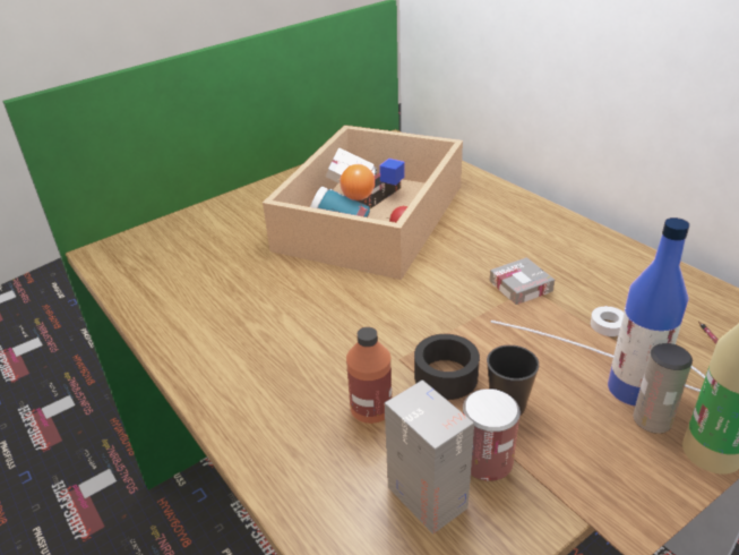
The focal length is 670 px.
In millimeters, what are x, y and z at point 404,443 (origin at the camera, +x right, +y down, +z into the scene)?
(43, 205, 835)

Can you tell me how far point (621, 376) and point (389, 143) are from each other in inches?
32.36

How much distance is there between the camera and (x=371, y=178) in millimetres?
1388

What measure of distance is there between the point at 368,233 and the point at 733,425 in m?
0.681

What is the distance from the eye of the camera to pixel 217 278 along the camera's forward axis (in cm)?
135.6

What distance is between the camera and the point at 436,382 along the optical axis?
1.043 meters

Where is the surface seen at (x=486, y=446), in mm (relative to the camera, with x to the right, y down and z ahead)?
(153, 222, 890)

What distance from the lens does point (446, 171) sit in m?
1.472

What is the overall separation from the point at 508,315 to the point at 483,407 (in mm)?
353

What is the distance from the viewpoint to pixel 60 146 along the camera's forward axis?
134.5 cm

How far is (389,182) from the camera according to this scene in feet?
5.044

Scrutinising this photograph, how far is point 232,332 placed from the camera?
121.6 centimetres

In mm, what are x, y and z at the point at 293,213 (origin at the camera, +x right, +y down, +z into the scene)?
(-152, -129, 1339)

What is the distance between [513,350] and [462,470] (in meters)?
0.245

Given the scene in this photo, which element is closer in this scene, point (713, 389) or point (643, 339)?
point (713, 389)

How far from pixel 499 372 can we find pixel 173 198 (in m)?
0.905

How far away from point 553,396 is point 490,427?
228 mm

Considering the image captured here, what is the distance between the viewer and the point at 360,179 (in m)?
1.370

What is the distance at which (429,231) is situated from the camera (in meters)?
1.443
